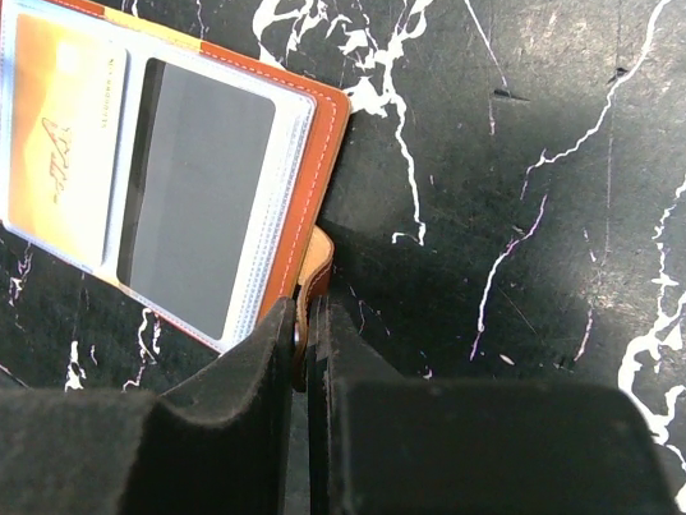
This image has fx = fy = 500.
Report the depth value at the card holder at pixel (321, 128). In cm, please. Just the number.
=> 15.1
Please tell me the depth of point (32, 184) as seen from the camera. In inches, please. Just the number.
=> 7.9
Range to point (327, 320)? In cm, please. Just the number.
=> 11.8
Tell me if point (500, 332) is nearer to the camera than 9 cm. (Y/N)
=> N
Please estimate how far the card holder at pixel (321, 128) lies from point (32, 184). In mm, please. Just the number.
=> 131
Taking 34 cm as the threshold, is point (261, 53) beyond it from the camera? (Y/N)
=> N
